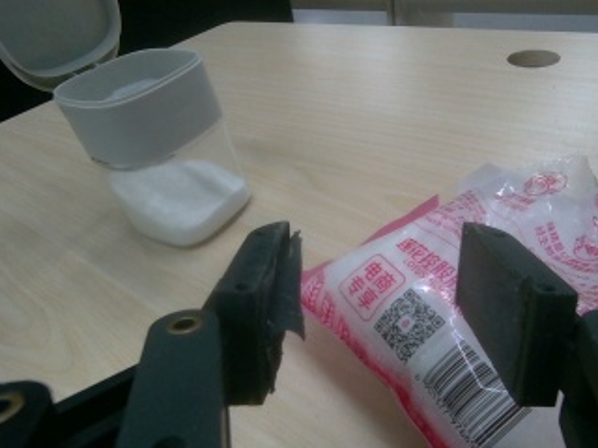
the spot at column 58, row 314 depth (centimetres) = 25.6
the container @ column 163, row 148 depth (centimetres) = 22.9
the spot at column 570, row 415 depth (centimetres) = 6.3
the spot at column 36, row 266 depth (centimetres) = 29.9
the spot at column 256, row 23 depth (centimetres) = 68.8
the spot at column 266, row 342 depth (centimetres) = 7.4
